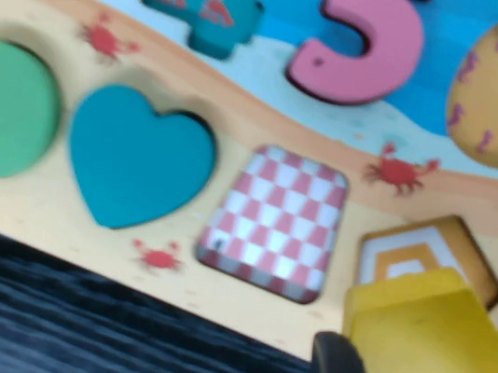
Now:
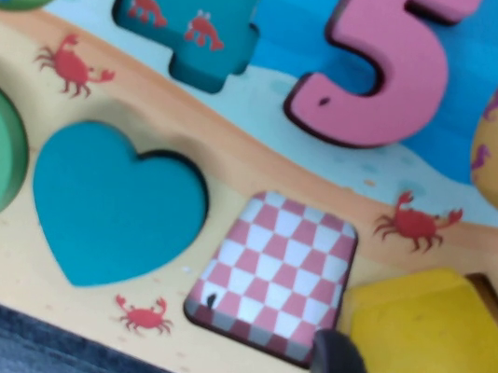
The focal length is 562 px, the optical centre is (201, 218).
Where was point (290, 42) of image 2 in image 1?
[287, 14]
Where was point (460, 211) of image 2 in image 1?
[437, 160]
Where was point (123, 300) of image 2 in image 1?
[140, 243]
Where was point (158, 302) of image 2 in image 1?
[171, 245]
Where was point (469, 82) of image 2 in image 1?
[442, 47]
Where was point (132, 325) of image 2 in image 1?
[148, 266]
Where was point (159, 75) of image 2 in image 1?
[178, 47]
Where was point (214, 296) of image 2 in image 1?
[220, 241]
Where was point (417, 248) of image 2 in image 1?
[400, 193]
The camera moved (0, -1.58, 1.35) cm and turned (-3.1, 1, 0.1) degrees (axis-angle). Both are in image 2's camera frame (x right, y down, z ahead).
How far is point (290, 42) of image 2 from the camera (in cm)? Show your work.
In image 1: (287, 14)
Lens distortion: small
Corrected for the turn = (287, 14) rotated by (3.1, -1, -0.1) degrees = (278, -21)
Shift in y = -21 - 42 = -63 px
Pixels from centre = -21 - 218 = -239 px
Depth = (focal length · move down - pixels from centre · move ahead) / shift = (562 · (-1.58) - (-239) · 1.35) / (-63) = (-887.96 - (-322.65)) / (-63) = -565.31 / (-63) = 9.0 cm
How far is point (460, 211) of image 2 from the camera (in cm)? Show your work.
In image 1: (437, 160)
Lens distortion: small
Corrected for the turn = (437, 160) rotated by (3.1, -1, -0.1) degrees = (427, 129)
Shift in y = 129 - 211 = -82 px
Pixels from centre = 129 - 218 = -89 px
Depth = (focal length · move down - pixels from centre · move ahead) / shift = (562 · (-1.58) - (-89) · 1.35) / (-82) = (-887.96 - (-120.15)) / (-82) = -767.81 / (-82) = 9.4 cm
